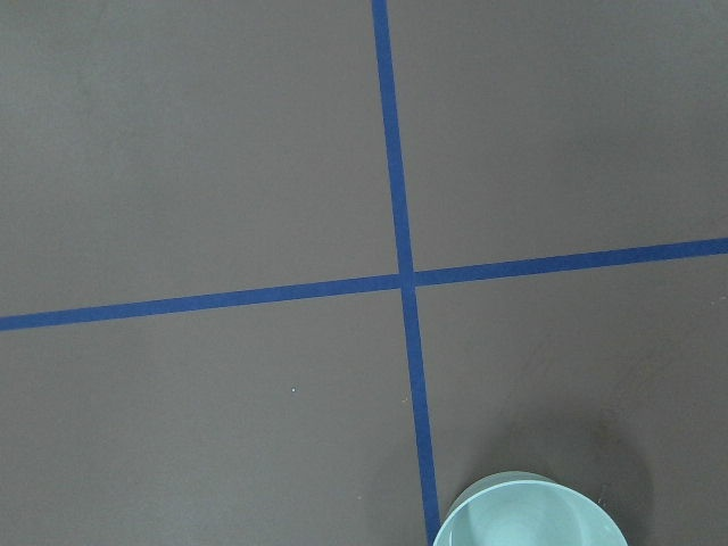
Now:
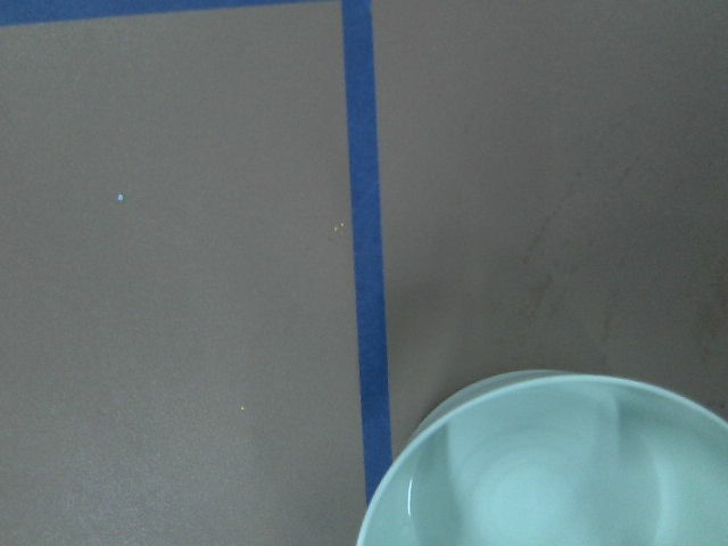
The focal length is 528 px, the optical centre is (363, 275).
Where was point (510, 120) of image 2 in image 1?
[488, 343]
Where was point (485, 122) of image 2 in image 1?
[476, 345]
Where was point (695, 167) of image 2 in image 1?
[584, 363]
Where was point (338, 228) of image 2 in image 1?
[404, 400]
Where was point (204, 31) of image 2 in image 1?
[332, 305]
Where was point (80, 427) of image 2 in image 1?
[271, 512]
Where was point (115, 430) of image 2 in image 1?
[290, 513]
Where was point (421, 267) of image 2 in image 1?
[449, 419]
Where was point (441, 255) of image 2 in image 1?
[459, 412]
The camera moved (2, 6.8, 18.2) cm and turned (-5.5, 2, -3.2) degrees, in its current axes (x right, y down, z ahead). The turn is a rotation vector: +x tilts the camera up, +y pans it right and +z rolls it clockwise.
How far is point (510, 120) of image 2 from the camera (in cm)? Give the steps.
Same point in image 1: (488, 343)
Lens distortion: small
With the camera's turn undone = (488, 343) rotated by (5.5, -2, 3.2) degrees = (465, 298)
Parallax in y = 298 - 120 = 178 px
Pixels from centre = 298 - 275 = 23 px
Depth = (focal length * move down - pixels from centre * move ahead) / parallax = (528 * 6.8 - 23 * 18.2) / 178 = (3590.4 - 418.6) / 178 = 3171.8 / 178 = 17.8 cm
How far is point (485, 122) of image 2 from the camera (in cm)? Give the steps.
Same point in image 1: (476, 345)
Lens distortion: small
With the camera's turn undone = (476, 345) rotated by (5.5, -2, 3.2) degrees = (453, 299)
Parallax in y = 299 - 122 = 177 px
Pixels from centre = 299 - 275 = 24 px
Depth = (focal length * move down - pixels from centre * move ahead) / parallax = (528 * 6.8 - 24 * 18.2) / 177 = (3590.4 - 436.8) / 177 = 3153.6 / 177 = 17.8 cm
